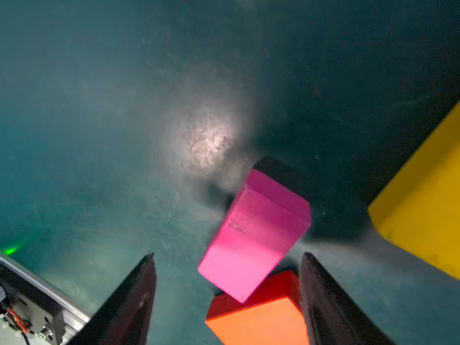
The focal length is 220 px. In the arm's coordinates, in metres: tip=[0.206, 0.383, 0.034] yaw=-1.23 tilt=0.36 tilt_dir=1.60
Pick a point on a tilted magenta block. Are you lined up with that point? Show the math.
Tilted magenta block: at (254, 232)
Where the gripper would land: (229, 259)
Gap right in the picture: about 0.011 m
Gap up in the picture: about 0.017 m
Picture right, in the arm's axes = (cos(yaw), sin(yaw)) = (cos(-1.23), sin(-1.23)) = (0.334, -0.942)
Picture up, in the arm's axes = (-sin(yaw), cos(yaw)) = (0.942, 0.334)
Move = gap right * picture right + gap up * picture up = 0.011 * (0.334, -0.942) + 0.017 * (0.942, 0.334) = (0.020, -0.005) m
Target = tip + move = (0.206, 0.383) + (0.020, -0.005) = (0.226, 0.378) m
Length of the move = sqrt(0.020^2 + (-0.005)^2) = 0.021 m
Lined up (within 0.02 m)? 0.021 >= 0.02, so no
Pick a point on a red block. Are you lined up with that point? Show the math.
Red block: at (258, 314)
Where the gripper would land: (229, 259)
Gap right in the picture: about 0.016 m
Gap up in the picture: about -0.031 m
Picture right, in the arm's axes = (cos(yaw), sin(yaw)) = (cos(-1.23), sin(-1.23)) = (0.334, -0.942)
Picture up, in the arm's axes = (-sin(yaw), cos(yaw)) = (0.942, 0.334)
Move = gap right * picture right + gap up * picture up = 0.016 * (0.334, -0.942) + (-0.031) * (0.942, 0.334) = (-0.024, -0.025) m
Target = tip + move = (0.206, 0.383) + (-0.024, -0.025) = (0.182, 0.358) m
Length of the move = sqrt((-0.024)^2 + (-0.025)^2) = 0.035 m
Lined up (within 0.02 m)? 0.035 >= 0.02, so no
